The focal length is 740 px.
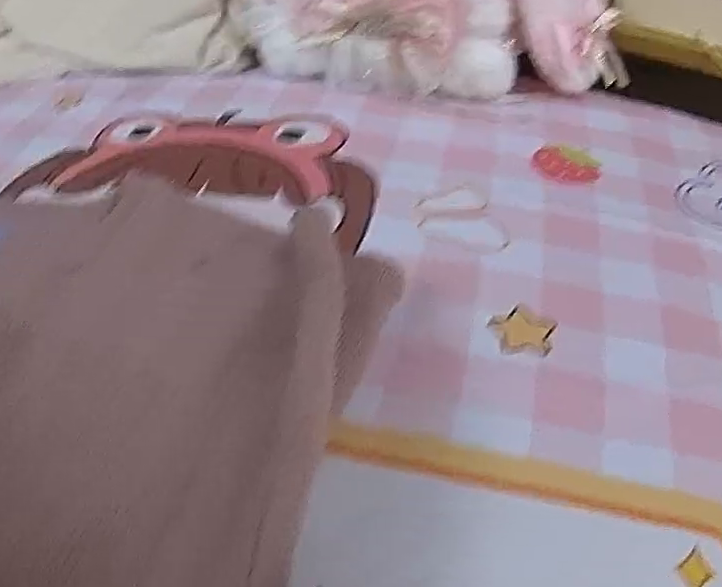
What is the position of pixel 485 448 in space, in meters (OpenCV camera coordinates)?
(0.042, 0.049, 0.240)

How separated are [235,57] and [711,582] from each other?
39.9cm

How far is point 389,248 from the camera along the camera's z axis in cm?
32.1

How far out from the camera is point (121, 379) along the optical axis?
0.24 metres

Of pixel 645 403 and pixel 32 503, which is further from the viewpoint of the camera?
pixel 645 403

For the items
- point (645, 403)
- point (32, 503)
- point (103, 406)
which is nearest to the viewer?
point (32, 503)

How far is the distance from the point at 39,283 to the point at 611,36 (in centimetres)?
37.6

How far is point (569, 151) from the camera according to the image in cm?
39.7

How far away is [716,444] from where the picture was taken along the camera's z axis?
244 mm

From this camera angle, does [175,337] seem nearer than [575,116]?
Yes

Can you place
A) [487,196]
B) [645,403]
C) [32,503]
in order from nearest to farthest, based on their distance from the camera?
[32,503] < [645,403] < [487,196]

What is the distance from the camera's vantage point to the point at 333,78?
441 millimetres

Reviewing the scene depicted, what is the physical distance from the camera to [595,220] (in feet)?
1.13

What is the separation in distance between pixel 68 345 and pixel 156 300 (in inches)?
1.43

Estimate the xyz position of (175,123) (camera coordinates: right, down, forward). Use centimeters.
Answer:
(-10.3, -10.1, 41.8)

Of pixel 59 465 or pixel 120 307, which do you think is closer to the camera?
pixel 59 465

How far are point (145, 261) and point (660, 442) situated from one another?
203 millimetres

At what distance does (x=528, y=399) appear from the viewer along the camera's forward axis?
0.842ft

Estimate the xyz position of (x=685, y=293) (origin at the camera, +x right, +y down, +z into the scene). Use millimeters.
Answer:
(144, -6, 308)

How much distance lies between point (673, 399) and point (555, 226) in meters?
0.11

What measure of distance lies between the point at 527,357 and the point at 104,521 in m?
0.16

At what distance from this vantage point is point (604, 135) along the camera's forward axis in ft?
1.36

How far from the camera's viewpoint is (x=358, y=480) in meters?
0.23
